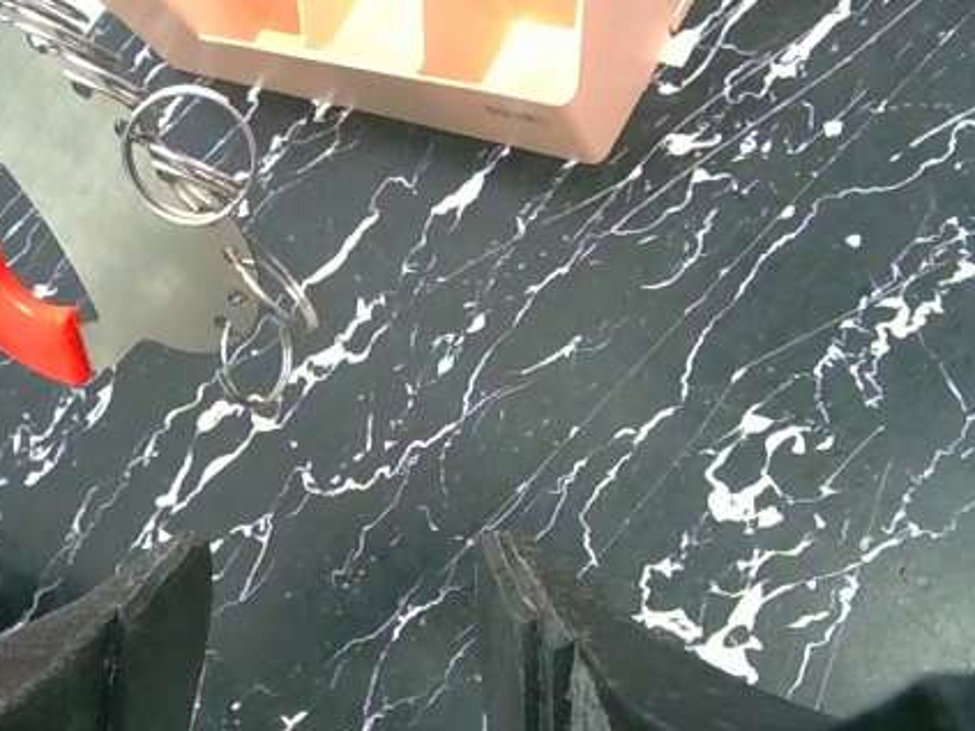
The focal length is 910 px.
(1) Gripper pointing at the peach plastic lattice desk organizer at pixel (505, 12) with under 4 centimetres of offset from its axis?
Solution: no
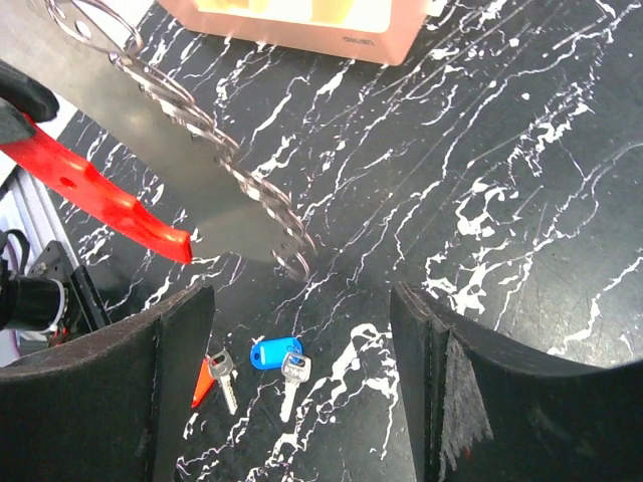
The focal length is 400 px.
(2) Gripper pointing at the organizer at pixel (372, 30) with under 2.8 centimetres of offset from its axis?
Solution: no
